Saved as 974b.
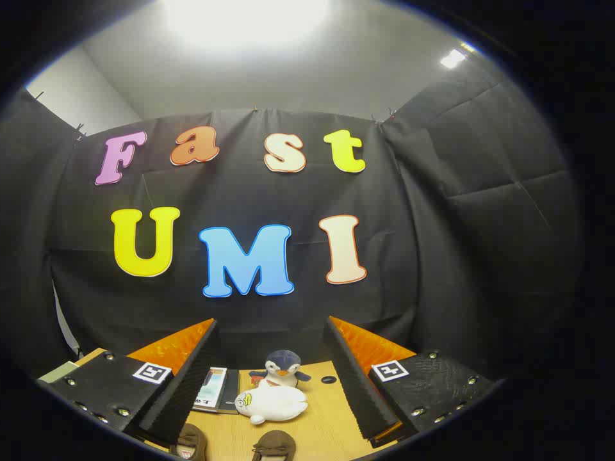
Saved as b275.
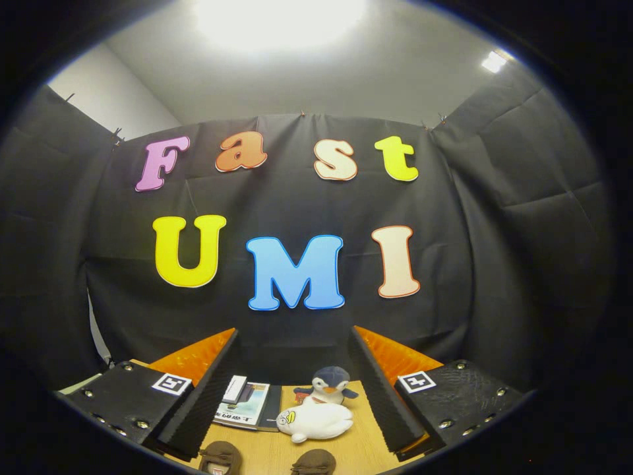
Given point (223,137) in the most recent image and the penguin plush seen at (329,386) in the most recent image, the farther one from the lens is point (223,137) in the most recent image.
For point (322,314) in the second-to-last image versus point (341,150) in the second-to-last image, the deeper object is point (341,150) in the second-to-last image.
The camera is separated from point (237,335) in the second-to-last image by 66.9 centimetres.
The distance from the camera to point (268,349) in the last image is 67.5 centimetres.
